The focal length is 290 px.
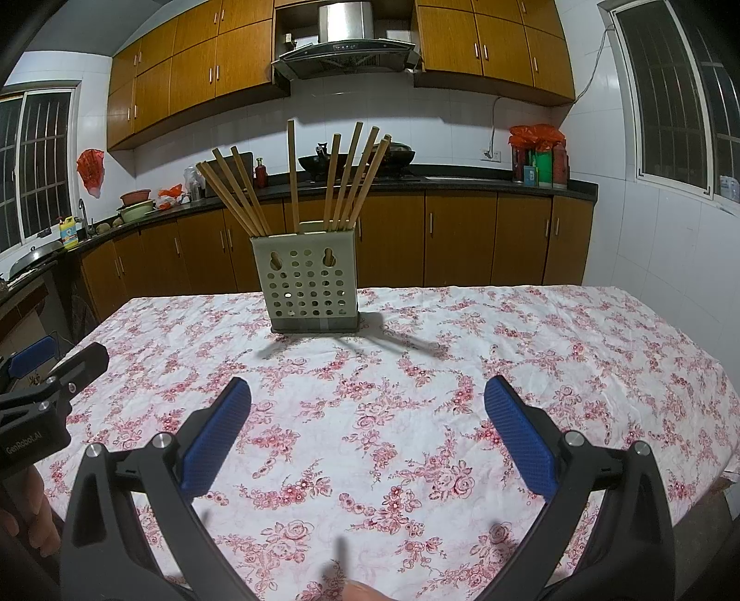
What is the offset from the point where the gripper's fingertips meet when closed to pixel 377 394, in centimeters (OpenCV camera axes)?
(0.8, 5.9, 15.5)

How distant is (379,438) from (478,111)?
7.222 feet

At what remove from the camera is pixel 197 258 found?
1.563 metres

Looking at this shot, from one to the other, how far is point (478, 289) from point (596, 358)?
0.866 ft

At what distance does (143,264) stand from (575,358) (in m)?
2.267

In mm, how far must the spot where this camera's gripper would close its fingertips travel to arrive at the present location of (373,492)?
123

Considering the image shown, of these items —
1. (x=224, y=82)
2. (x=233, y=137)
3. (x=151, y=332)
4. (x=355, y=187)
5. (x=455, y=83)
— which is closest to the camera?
(x=355, y=187)

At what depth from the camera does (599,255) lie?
1.369 m

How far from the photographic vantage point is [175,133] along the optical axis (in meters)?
1.676

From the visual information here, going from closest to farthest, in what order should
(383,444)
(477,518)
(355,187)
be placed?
(477,518) → (383,444) → (355,187)

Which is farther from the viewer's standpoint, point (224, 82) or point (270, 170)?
point (270, 170)

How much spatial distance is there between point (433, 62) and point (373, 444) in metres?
1.874

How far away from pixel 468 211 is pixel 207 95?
1821 mm

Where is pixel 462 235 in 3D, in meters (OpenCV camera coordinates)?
(0.524, -0.366, 1.486)

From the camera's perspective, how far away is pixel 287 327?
0.397 metres

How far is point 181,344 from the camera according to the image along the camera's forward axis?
14.54 inches

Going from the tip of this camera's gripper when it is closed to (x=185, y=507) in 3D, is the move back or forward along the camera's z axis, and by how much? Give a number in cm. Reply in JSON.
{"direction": "back", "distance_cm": 8.8}

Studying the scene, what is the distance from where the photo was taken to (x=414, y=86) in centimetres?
157.0

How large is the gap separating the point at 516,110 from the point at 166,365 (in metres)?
2.443

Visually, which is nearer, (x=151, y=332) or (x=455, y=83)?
(x=151, y=332)

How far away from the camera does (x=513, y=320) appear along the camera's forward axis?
0.407 meters

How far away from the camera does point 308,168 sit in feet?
5.099

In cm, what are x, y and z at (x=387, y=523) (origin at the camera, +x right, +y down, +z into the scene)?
(1.4, 16.0, 15.8)

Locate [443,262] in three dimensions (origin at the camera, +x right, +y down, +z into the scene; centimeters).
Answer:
(42.7, -22.2, 155.8)

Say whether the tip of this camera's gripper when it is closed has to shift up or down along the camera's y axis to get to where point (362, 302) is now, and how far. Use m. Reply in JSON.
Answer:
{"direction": "up", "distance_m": 0.035}

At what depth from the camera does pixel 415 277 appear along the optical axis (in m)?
1.603

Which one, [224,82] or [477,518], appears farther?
[224,82]
